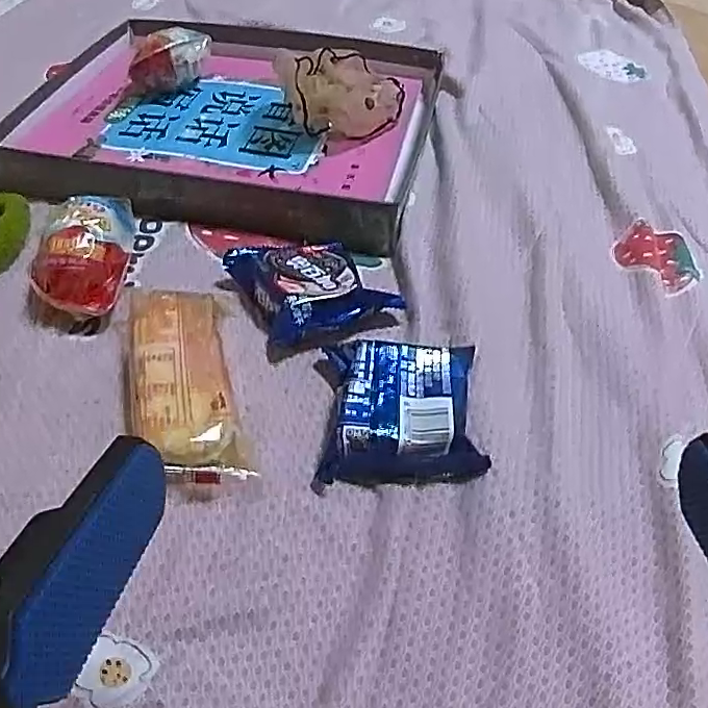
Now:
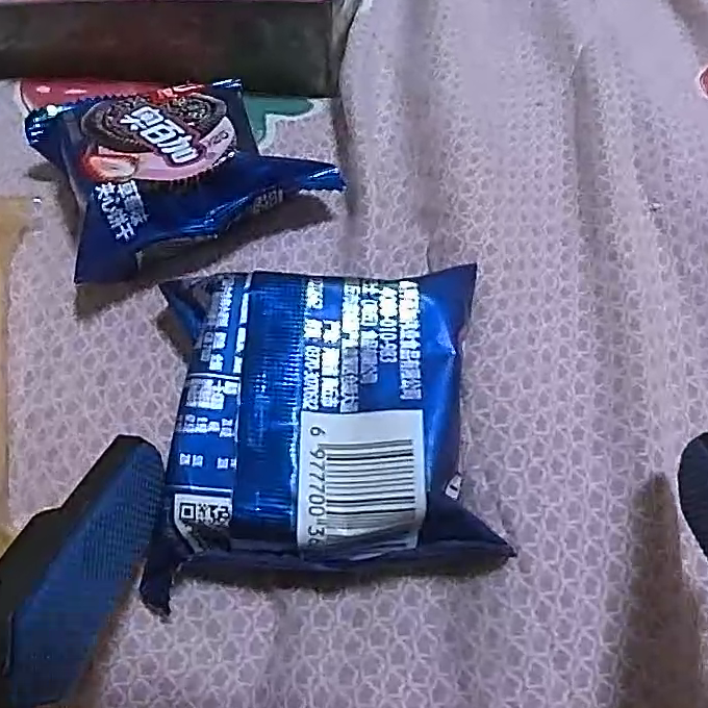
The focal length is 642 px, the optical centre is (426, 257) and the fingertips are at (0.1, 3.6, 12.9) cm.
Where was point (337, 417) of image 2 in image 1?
[415, 399]
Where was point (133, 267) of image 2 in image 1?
[297, 339]
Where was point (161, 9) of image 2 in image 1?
[286, 194]
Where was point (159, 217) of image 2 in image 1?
[316, 315]
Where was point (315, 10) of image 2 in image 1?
[387, 208]
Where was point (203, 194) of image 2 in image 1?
[338, 306]
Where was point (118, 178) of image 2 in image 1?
[297, 293]
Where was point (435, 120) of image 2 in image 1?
[453, 273]
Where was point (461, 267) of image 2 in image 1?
[467, 347]
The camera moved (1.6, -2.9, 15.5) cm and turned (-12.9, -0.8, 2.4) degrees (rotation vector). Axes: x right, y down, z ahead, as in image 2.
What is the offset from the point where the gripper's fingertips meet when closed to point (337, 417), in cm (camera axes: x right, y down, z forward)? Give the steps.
In image 1: (415, 399)
Lens distortion: small
Without the rotation = (415, 399) rotated by (12.9, 0.8, -2.4) degrees = (427, 252)
Shift in y = 252 - 417 = -165 px
Pixels from centre = 252 - 257 = -5 px
Depth = (focal length · move down - pixels from centre · move ahead) / shift = (642 · (-2.9) - (-5) · 15.5) / (-165) = (-1861.8 - (-77.5)) / (-165) = -1784.3 / (-165) = 10.8 cm
Right of the camera = (x - centre x) · depth / focal length = (337 - 426) · 10.8 / 642 = -1.5 cm
Down from the camera = (y - centre y) · depth / focal length = (417 - 257) · 10.8 / 642 = 2.7 cm
Offset = (right, down, depth) - fingertips = (-1.5, 2.7, 10.8) - (0.1, 3.6, 12.9) = (-1.6, -0.9, -2.1) cm
Between the fingers? maybe
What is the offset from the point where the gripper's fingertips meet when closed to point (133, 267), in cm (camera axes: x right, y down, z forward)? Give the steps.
In image 1: (297, 339)
Lens distortion: too large to triangulate
Estimated depth ≈ 14.2 cm
Right of the camera ≈ -7.0 cm
Down from the camera ≈ 0.2 cm
Offset = (right, down, depth) - fingertips = (-7.0, 0.2, 14.2) - (0.1, 3.6, 12.9) = (-7.1, -3.4, 1.3) cm
Between the fingers? no
